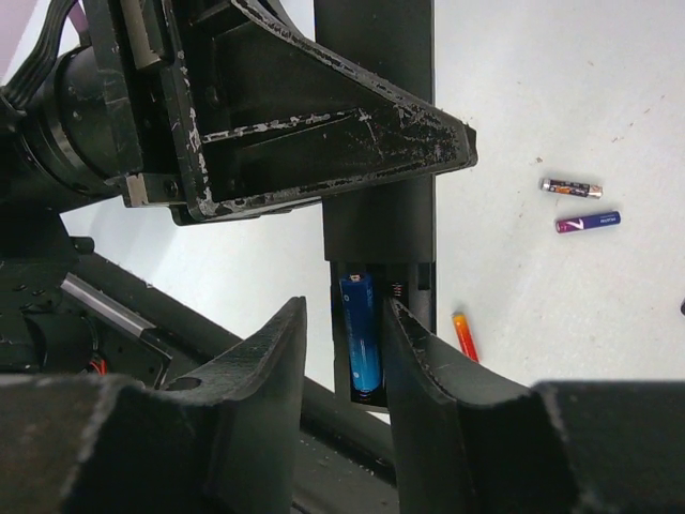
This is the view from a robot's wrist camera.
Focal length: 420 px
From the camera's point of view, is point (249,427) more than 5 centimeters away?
yes
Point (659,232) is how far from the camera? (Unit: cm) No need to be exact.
31 centimeters
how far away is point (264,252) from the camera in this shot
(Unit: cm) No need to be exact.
39 centimeters
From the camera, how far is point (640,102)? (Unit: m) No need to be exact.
0.32 meters
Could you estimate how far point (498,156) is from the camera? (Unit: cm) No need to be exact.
34 centimeters
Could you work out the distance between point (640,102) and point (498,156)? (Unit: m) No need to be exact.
0.11 meters
